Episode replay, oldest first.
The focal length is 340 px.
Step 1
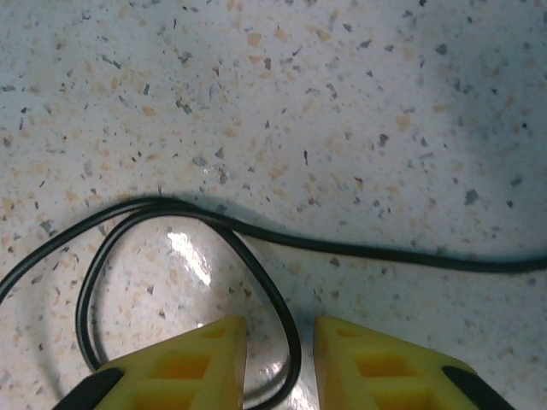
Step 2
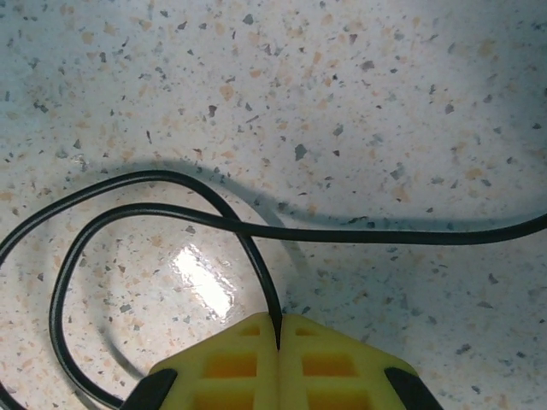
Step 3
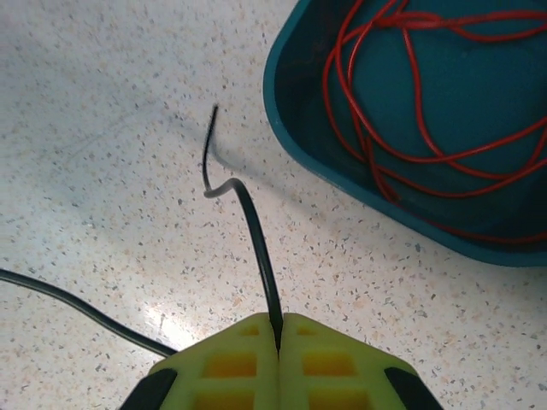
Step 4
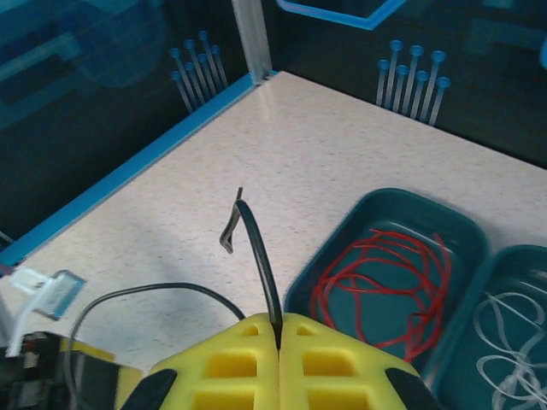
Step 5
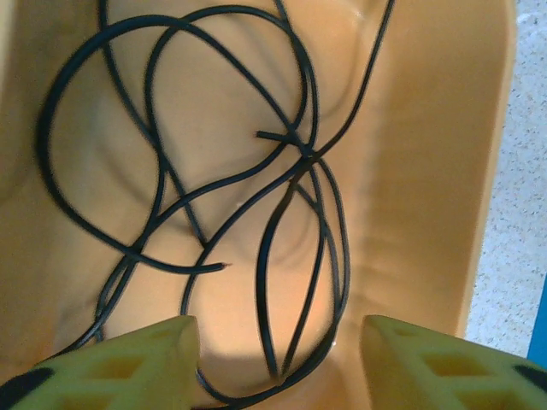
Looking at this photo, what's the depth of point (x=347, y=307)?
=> 17.9 centimetres.
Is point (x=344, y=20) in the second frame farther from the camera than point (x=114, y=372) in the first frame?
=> Yes.
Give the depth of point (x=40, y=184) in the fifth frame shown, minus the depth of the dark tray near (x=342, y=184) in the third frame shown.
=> -4.2 centimetres.
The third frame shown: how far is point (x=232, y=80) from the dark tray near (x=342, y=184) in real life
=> 13.1 centimetres.
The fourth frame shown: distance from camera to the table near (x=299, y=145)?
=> 62.4 centimetres.
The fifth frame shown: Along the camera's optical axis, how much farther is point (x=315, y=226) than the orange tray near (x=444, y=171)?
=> 2.7 centimetres.
